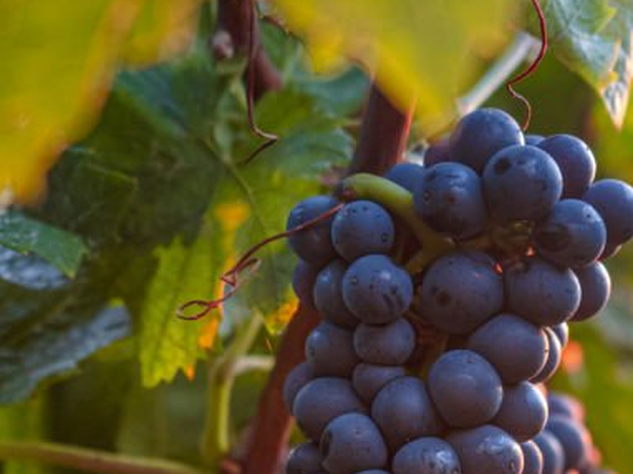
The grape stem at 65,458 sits 48 centimetres from the camera.
